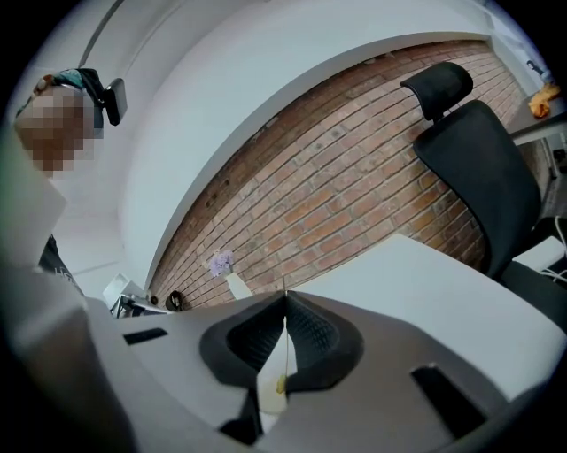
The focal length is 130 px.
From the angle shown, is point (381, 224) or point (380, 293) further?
point (381, 224)

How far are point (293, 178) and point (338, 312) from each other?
0.55 m

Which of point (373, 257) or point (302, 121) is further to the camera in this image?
point (302, 121)

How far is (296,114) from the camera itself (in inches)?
20.05

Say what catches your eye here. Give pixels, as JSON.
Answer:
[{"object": "black chair", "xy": [478, 167]}]

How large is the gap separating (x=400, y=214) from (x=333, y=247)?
0.30 metres

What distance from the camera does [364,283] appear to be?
0.33 meters

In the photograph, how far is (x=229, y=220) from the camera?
70.6cm

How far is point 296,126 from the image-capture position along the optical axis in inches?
20.47

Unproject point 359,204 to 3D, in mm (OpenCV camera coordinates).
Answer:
(289, -86, 483)

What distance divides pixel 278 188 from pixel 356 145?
376 mm

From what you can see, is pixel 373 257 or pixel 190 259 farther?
pixel 190 259

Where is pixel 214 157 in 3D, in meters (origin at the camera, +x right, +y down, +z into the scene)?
(-0.322, -0.318, 0.529)

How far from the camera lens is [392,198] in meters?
0.44

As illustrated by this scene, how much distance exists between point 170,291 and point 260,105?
6.218ft

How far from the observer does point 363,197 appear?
47.4 cm

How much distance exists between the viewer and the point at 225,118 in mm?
469

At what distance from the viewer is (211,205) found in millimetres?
743
